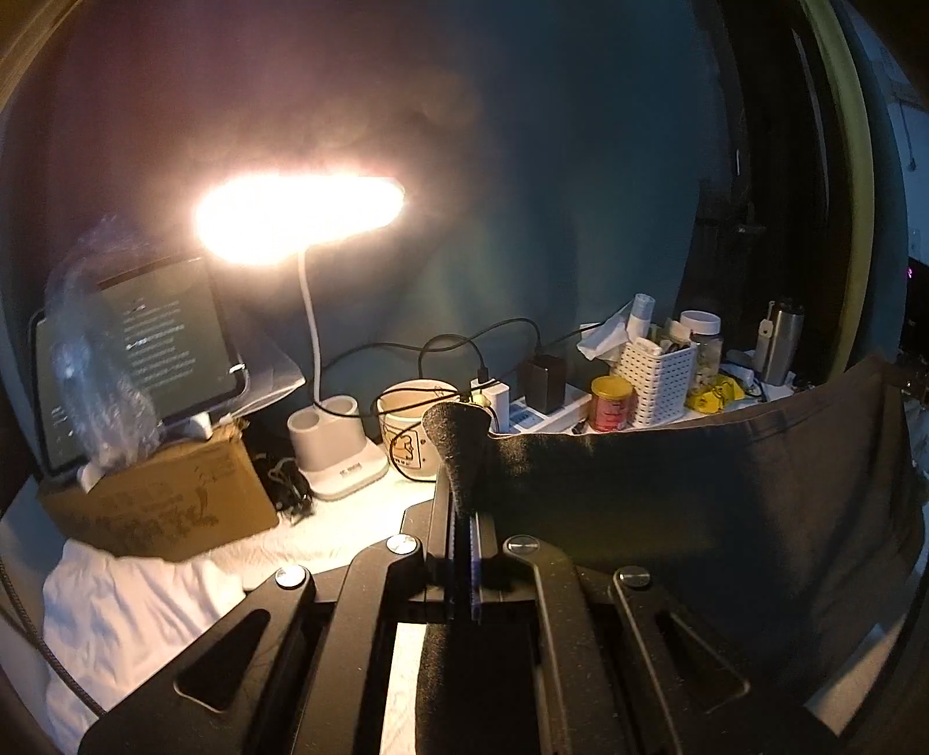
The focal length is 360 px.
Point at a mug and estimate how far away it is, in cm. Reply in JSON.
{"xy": [407, 446], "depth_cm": 38.5}
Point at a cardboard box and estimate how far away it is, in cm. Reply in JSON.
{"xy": [198, 496], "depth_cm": 25.2}
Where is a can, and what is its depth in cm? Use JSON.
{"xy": [611, 405], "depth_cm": 43.5}
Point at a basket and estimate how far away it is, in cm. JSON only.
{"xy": [659, 381], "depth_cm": 41.7}
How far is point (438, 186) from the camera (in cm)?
31.8
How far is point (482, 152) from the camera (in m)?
0.308
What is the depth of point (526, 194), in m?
0.342
